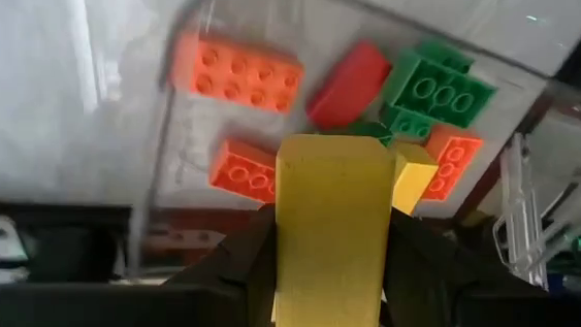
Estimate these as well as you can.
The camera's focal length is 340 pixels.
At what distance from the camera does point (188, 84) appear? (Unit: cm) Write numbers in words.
Twenty-two centimetres.

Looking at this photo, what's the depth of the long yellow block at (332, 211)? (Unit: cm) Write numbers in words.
Nine centimetres.

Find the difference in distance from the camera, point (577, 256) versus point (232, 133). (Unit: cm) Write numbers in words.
Eighteen centimetres.

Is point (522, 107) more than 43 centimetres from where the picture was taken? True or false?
False.

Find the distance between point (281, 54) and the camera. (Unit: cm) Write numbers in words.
Twenty-two centimetres.

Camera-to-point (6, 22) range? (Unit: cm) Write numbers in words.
Eighteen centimetres.

